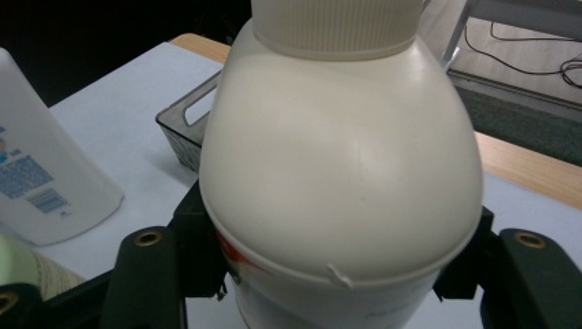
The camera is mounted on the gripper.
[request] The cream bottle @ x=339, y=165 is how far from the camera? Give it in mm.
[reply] 57 millimetres.
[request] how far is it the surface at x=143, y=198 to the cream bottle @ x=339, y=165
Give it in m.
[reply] roughly 0.356 metres
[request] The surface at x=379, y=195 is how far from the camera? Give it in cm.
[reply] The depth is 5.6 centimetres.
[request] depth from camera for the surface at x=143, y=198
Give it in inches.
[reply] Around 14.1 inches.
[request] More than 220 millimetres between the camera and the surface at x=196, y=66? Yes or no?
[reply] yes
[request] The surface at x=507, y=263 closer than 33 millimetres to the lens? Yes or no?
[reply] no
